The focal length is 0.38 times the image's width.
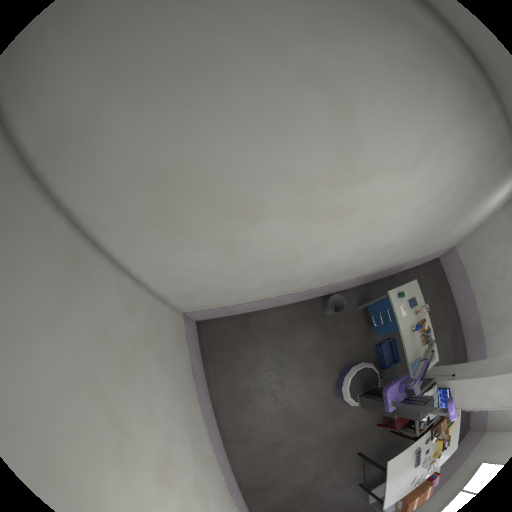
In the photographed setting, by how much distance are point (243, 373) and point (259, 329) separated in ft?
1.921

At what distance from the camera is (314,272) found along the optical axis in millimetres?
1458

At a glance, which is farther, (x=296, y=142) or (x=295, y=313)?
(x=295, y=313)

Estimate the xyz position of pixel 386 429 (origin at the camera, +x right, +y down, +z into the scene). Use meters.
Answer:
(1.958, 2.603, 1.627)

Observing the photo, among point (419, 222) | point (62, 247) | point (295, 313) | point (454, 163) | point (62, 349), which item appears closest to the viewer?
point (62, 349)

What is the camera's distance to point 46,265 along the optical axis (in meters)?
0.298

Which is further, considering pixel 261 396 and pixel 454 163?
pixel 261 396

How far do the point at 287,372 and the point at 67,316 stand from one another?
7.582ft

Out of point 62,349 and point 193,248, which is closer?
point 62,349

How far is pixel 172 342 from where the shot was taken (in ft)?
4.110

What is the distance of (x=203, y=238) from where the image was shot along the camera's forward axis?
724mm

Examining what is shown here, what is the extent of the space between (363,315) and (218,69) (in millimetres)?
3001

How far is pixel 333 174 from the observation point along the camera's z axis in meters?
0.548

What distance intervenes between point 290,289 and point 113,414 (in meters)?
1.629

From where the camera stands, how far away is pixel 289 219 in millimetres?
735

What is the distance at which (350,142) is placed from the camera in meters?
0.436

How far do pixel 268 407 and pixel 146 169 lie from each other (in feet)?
8.286

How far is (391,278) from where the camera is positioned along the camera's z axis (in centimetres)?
276.5

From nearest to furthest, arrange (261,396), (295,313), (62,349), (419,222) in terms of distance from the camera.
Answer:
(62,349) < (419,222) < (261,396) < (295,313)

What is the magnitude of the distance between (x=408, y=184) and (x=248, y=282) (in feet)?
3.628

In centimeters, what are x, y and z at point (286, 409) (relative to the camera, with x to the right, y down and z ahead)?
(37.0, 186.0, 184.7)

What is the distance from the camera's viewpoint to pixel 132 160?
0.354m

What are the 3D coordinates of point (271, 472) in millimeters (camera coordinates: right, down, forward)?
(198, 2760, 1383)
